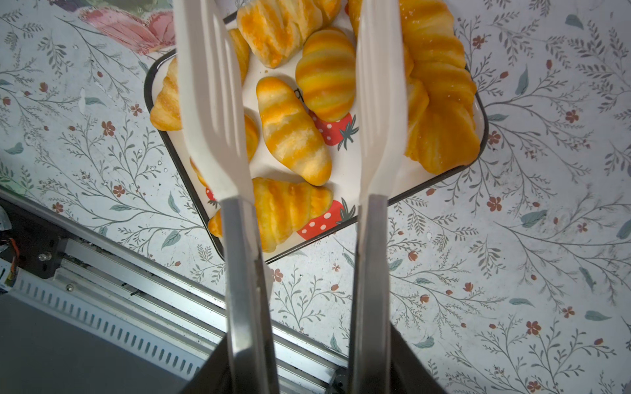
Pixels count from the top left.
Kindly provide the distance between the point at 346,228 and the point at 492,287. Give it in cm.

About 20.0 centimeters.

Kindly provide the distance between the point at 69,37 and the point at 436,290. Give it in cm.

About 56.4 centimeters.

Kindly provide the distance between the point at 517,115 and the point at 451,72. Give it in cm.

About 11.4 centimeters.

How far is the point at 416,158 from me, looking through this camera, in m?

About 0.250 meters.

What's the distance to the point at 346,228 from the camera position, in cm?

About 28.5 centimeters.

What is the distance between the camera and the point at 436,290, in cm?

About 28.7 centimeters.

